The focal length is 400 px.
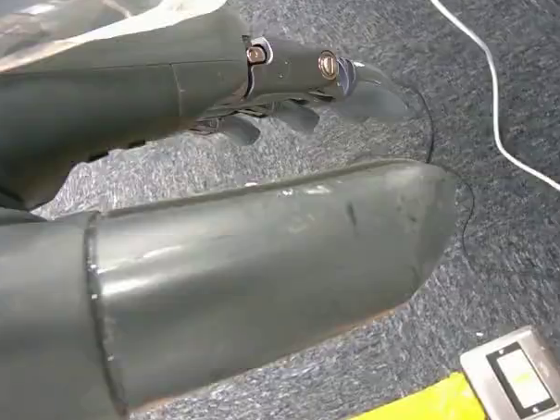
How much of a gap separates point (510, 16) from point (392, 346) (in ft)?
2.088

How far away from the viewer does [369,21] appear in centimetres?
81.9

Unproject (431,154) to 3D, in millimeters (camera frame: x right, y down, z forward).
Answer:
(264, -96, 671)

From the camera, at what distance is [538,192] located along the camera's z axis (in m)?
0.587

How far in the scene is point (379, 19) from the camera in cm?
81.3

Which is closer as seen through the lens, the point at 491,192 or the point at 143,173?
the point at 491,192

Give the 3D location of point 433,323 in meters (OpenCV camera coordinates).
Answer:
(0.233, 0.172, 0.585)

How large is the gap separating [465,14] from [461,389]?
67.3cm

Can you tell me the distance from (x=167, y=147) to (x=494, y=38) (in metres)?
0.699

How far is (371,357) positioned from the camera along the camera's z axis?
23.69 inches

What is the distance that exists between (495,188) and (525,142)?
93mm

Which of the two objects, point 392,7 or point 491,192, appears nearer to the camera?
point 491,192

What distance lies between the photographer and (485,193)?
0.616 meters

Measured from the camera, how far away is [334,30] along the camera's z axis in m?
0.846

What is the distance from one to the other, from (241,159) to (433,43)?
0.442m

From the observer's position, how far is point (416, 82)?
729 millimetres

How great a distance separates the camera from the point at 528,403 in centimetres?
50.7

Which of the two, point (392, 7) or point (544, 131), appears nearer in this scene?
point (544, 131)

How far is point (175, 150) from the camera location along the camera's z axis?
88.7 cm

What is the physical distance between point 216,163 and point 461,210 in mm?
485

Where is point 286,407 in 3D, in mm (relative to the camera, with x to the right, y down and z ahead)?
(11, 311, 623)
